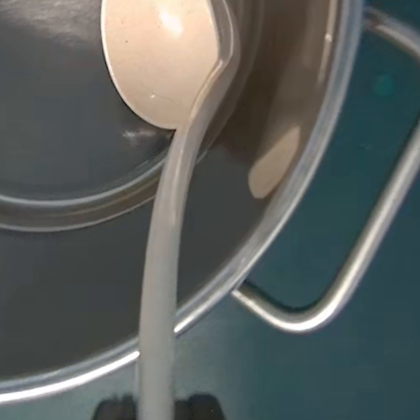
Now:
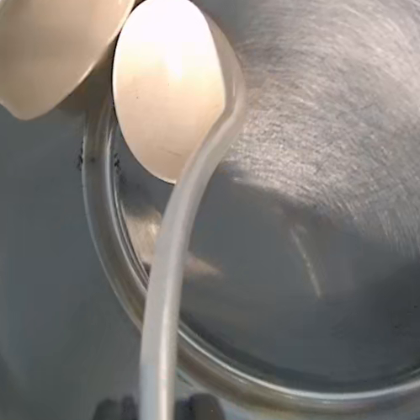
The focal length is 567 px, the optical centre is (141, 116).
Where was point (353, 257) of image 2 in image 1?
[90, 71]
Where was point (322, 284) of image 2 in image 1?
[66, 100]
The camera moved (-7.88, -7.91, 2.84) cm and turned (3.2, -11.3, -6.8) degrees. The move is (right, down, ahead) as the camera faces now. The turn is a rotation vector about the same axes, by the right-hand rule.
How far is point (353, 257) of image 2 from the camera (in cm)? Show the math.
Match in image 1: (90, 71)
Lens distortion: small, but non-square pixels can throw off triangulation
Depth by eye ≈ 31.5 cm
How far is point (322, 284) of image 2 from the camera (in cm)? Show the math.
Match in image 1: (66, 100)
Lens distortion: small, but non-square pixels can throw off triangulation
Depth by eye ≈ 31.9 cm
